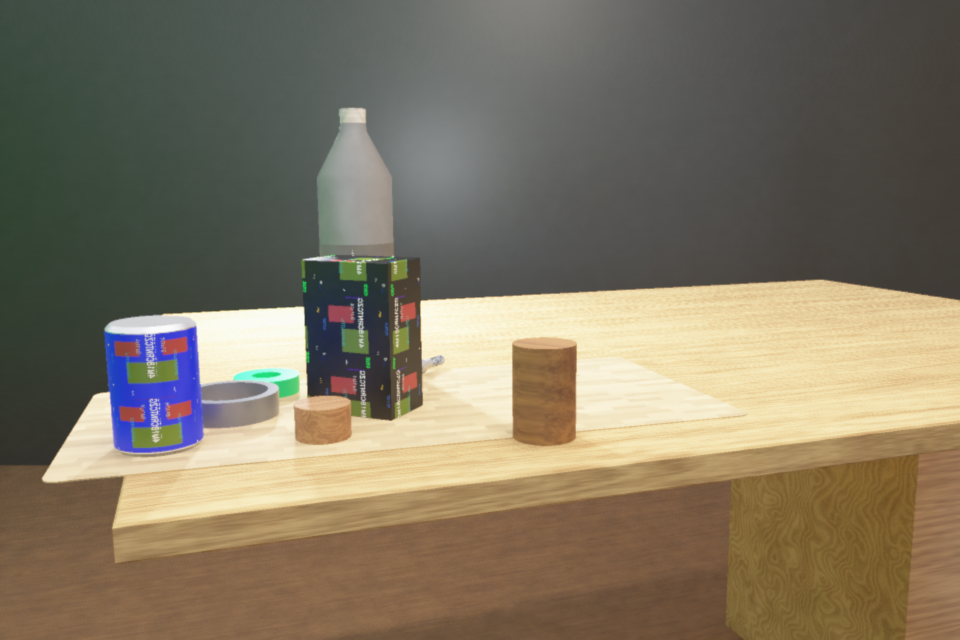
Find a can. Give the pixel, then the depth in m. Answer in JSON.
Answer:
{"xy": [154, 385], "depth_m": 0.701}

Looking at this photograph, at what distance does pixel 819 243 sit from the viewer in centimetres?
312.1

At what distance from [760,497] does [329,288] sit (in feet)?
4.601

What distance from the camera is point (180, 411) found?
71.6cm

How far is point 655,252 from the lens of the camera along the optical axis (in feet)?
10.292

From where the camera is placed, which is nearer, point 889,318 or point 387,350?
point 387,350

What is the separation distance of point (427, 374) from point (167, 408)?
36.3 centimetres

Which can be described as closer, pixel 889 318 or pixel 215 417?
pixel 215 417

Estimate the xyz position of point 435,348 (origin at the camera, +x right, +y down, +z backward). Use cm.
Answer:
(-6.2, 3.9, -117.9)

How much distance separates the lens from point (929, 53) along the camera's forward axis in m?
3.009

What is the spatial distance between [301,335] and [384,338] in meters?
0.518

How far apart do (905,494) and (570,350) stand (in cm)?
107.2

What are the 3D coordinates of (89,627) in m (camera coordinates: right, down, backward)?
(-0.958, 0.754, -2.089)

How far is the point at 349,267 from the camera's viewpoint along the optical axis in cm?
80.8

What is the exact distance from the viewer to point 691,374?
1.007 metres

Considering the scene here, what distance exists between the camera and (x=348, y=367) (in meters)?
0.826

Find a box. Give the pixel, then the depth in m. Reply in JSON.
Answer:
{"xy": [364, 332], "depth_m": 0.812}

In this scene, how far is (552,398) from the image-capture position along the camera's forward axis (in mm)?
728

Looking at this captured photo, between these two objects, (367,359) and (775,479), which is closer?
(367,359)
